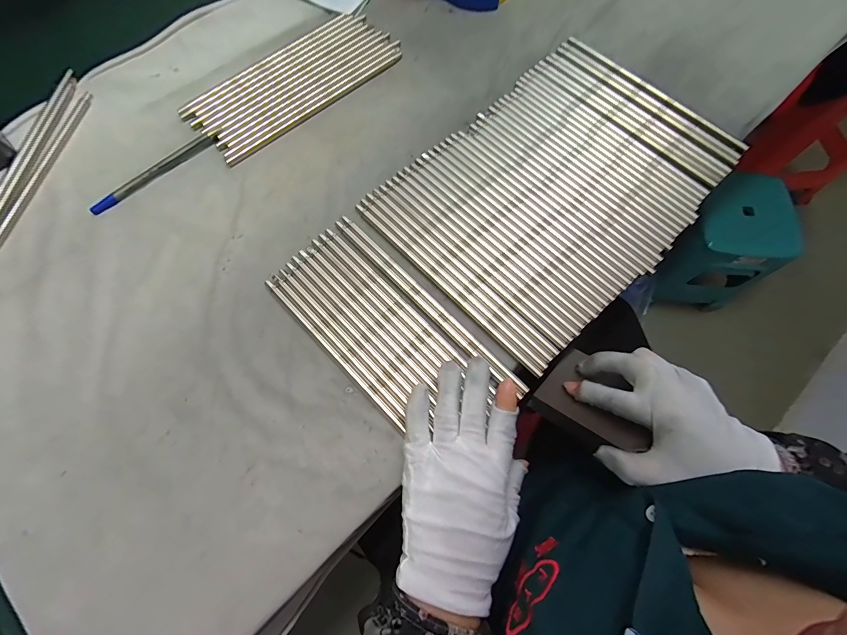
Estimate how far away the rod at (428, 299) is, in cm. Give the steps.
Opposite edges: (344, 217), (532, 386)
True span: about 22.2 cm
Span in pixels = sqrt((532 - 344)^2 + (386 - 217)^2) = 253 px
Focal length: about 360 px
Depth = focal length * true span / span in pixels = 360 * 22.2 / 253 = 31.6 cm
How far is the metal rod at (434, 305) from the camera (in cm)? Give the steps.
Opposite edges: (339, 220), (525, 394)
True span: about 22.0 cm
Span in pixels = sqrt((525 - 339)^2 + (394 - 220)^2) = 255 px
Depth = focal length * true span / span in pixels = 360 * 22.0 / 255 = 31.1 cm
